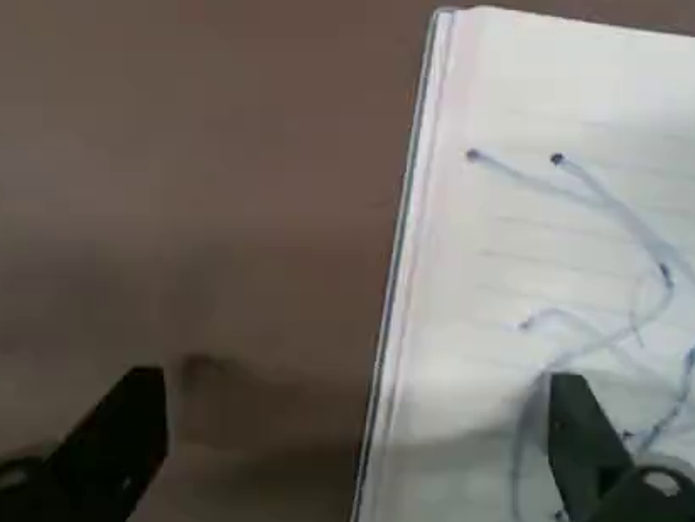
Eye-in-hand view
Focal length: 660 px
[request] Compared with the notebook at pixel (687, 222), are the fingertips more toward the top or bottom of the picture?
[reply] bottom
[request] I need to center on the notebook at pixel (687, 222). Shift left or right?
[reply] right
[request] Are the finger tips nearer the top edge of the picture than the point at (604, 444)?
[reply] yes
